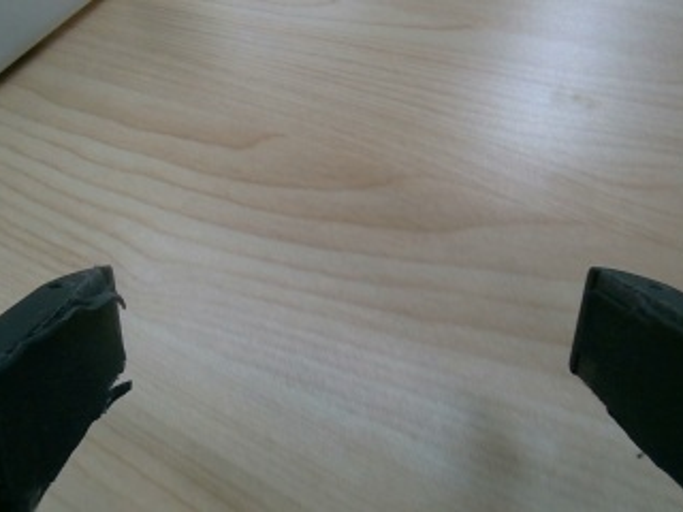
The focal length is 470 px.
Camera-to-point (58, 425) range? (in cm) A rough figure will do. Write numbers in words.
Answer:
seven centimetres
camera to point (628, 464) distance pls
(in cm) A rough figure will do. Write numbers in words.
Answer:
eleven centimetres
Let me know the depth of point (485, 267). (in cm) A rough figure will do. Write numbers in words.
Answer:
fourteen centimetres
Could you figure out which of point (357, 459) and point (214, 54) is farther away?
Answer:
point (214, 54)
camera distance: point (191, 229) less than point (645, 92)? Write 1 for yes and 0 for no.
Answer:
1
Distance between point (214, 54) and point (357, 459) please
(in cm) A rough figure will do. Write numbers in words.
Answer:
eighteen centimetres
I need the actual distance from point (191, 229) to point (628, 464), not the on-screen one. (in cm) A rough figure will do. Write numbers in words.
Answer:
fourteen centimetres
